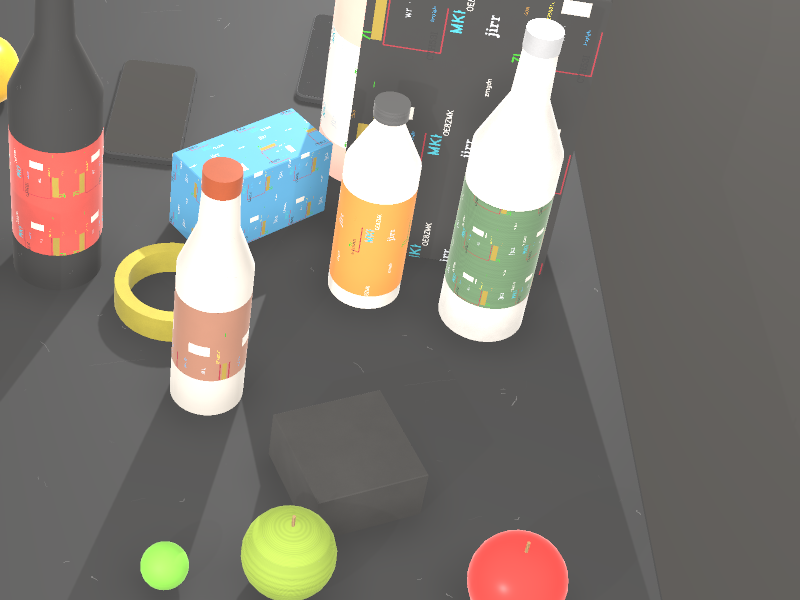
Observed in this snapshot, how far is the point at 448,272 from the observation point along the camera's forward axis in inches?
55.06

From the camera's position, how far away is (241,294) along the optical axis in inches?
48.47

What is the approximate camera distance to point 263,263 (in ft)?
4.763

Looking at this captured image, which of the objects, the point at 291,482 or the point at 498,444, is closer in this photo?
the point at 291,482

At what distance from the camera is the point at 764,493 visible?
1648 millimetres

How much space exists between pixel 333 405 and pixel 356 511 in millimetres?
92

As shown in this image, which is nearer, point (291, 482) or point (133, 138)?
point (291, 482)

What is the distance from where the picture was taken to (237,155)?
143.0 centimetres

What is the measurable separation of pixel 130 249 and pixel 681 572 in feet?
2.696

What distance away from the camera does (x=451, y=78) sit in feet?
4.429

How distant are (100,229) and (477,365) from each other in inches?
13.55

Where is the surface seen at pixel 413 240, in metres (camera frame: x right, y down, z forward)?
(0.012, -0.054, 1.472)

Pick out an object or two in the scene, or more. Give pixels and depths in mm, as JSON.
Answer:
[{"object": "bottle", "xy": [375, 208], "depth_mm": 1348}]

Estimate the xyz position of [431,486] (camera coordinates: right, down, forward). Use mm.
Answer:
(25, 148, 1286)

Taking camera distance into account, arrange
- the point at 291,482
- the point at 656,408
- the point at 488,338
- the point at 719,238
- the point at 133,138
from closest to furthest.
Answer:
the point at 291,482 → the point at 488,338 → the point at 133,138 → the point at 719,238 → the point at 656,408

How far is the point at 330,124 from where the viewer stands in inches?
59.92

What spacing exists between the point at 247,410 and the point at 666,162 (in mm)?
939

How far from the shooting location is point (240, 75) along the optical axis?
1.656 metres
